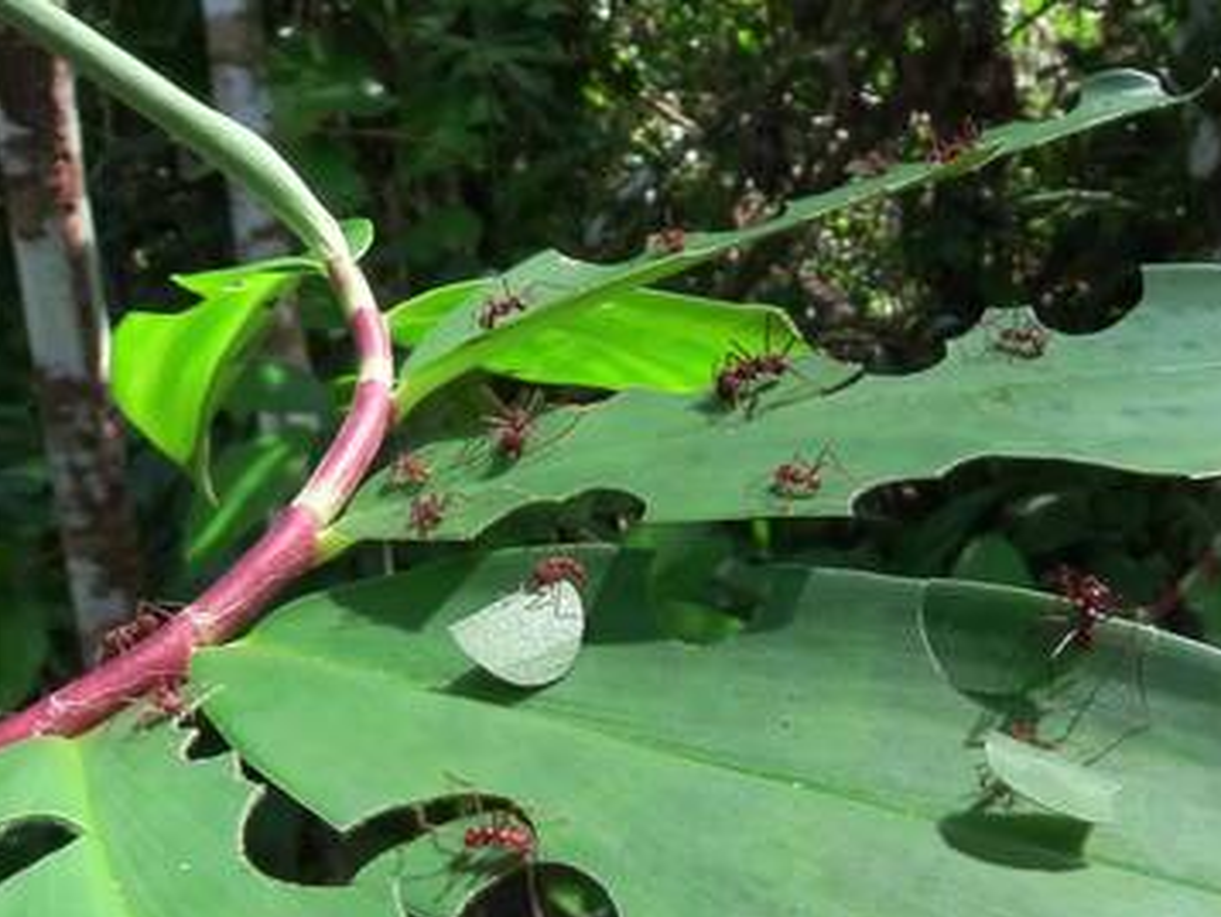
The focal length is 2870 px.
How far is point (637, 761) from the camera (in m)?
0.36
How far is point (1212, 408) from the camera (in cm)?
39.4
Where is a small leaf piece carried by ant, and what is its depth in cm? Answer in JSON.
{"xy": [1051, 778], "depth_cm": 33.6}
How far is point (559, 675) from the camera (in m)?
0.37
